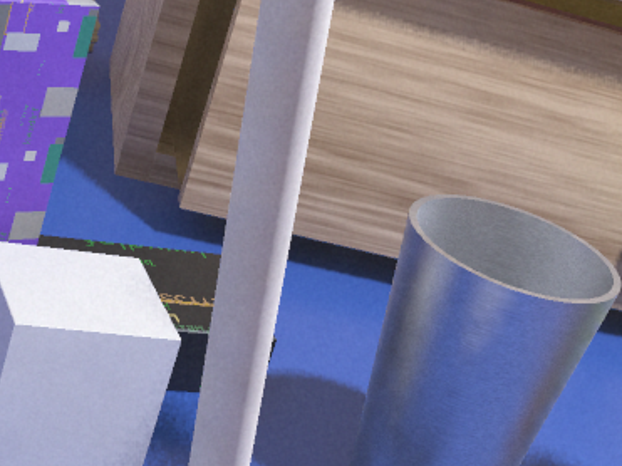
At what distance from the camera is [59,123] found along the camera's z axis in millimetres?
631

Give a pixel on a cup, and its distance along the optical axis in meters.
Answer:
[471, 359], 0.606 meters

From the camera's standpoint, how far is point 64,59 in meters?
0.618

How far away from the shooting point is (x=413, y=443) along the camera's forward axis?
24.76 inches

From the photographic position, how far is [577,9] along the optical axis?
97.7 cm

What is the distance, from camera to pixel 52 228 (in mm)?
791

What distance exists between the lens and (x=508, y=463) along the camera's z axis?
63.7 centimetres

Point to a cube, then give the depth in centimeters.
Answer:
(61, 361), 58.6 centimeters

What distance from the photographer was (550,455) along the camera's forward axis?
0.737 m

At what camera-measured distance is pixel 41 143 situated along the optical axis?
63.0cm
